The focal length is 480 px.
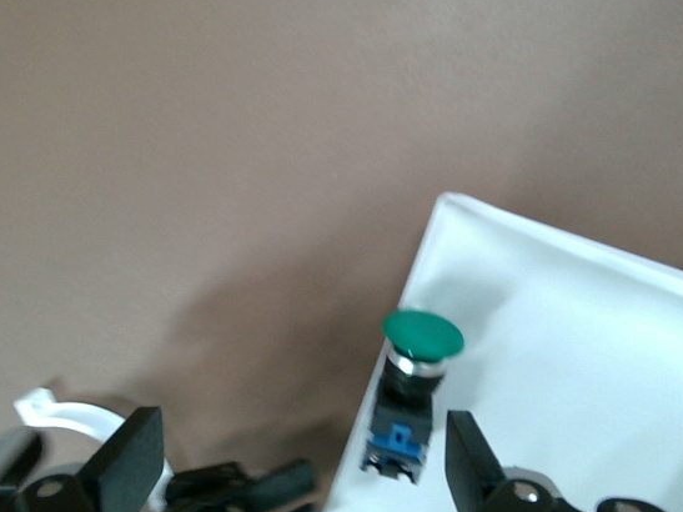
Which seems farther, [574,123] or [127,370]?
[127,370]

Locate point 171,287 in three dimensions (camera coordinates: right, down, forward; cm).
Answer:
(-12.9, 2.4, 36.6)

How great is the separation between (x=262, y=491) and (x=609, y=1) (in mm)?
334

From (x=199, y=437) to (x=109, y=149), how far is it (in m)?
0.24

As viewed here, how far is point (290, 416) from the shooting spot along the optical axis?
1.235 ft

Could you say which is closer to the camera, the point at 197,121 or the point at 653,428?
the point at 653,428

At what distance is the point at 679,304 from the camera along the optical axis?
0.720 feet

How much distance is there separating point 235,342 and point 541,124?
260 millimetres

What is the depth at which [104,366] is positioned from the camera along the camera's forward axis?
15.74 inches

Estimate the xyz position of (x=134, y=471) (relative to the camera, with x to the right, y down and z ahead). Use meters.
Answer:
(-0.056, 0.058, 0.130)

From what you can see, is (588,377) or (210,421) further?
(210,421)

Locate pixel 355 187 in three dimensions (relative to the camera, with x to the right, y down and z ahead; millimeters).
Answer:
(9, -45, 317)

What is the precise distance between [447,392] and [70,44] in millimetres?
337

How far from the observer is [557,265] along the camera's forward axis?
9.04 inches

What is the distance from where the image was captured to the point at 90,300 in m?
0.38

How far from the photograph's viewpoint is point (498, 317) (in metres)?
0.25

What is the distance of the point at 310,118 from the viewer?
1.018ft

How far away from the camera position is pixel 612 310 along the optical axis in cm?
22.9

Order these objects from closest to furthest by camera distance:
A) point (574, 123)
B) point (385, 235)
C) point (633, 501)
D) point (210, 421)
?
point (633, 501), point (574, 123), point (385, 235), point (210, 421)

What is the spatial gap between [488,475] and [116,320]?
0.34 metres

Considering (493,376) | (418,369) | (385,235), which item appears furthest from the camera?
(385,235)

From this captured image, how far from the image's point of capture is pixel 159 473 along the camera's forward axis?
0.482 feet

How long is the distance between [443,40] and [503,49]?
3.5cm
